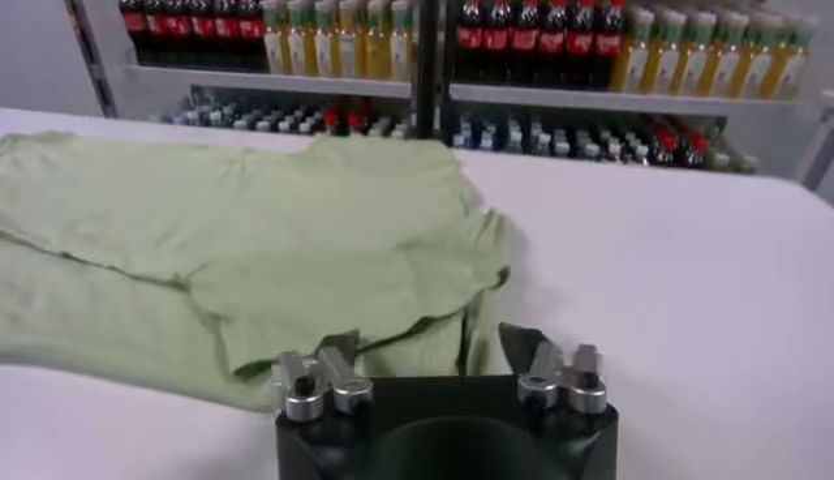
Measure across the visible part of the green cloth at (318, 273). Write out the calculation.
Physical size ≈ 35.1 cm
Edge pixels: (19, 269), (500, 276)
Size in pixels = √((500 − 19)² + (276 − 269)²) = 481 px
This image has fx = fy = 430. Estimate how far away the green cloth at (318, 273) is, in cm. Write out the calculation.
Distance = focal length × physical size ÷ size in pixels = 430 × 35.1 ÷ 481 = 31.4 cm
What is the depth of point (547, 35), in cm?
110.5
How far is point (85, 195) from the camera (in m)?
0.411
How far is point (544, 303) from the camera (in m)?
0.303
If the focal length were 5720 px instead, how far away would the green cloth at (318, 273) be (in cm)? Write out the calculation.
Distance = focal length × physical size ÷ size in pixels = 5720 × 35.1 ÷ 481 = 417.4 cm
